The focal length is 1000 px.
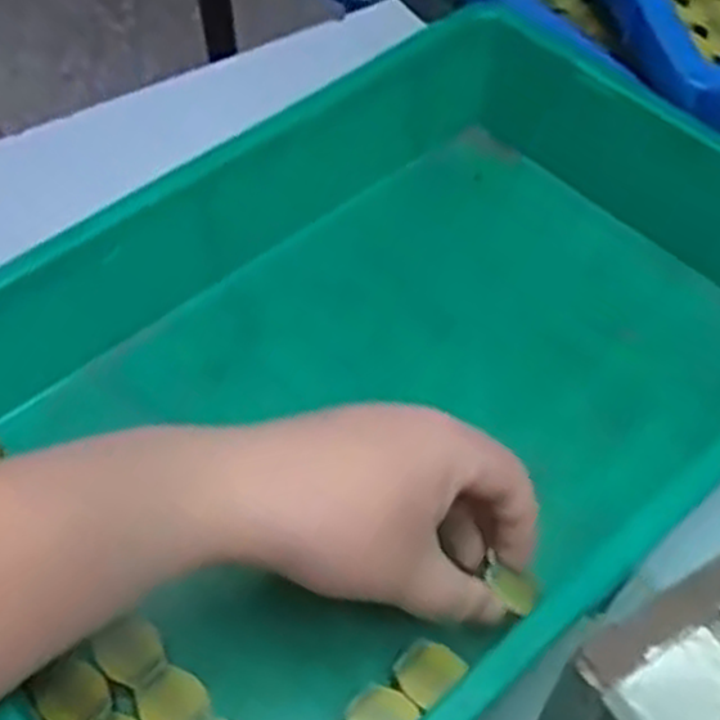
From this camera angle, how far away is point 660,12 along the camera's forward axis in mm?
560

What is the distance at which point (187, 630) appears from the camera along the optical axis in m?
0.421

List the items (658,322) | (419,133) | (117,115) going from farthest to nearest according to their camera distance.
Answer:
(117,115) > (419,133) > (658,322)

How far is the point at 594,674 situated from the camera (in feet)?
0.917

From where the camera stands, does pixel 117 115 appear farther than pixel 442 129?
Yes

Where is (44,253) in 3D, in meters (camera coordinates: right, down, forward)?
(-0.144, -0.048, 0.460)

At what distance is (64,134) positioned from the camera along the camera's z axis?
0.634 metres

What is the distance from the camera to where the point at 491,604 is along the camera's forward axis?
1.267 ft

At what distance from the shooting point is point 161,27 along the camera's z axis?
1.899m

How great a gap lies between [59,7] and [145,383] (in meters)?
1.542

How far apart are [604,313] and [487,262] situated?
6.5 cm

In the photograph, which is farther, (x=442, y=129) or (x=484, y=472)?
(x=442, y=129)

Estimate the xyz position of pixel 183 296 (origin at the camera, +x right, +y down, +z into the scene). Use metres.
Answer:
(-0.093, -0.033, 0.529)

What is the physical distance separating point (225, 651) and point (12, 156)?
35.3cm

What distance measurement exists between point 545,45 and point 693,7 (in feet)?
0.307

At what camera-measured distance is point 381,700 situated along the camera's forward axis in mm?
387

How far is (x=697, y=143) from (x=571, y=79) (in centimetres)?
8.4

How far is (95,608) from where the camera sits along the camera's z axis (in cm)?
31.6

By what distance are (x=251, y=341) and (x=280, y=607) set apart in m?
0.150

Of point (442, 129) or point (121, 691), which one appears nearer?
point (121, 691)

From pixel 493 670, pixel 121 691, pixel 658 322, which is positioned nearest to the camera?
pixel 493 670

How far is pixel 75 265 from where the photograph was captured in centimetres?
47.1

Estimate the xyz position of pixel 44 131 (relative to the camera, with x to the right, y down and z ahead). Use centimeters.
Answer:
(-19.7, -14.1, 63.0)
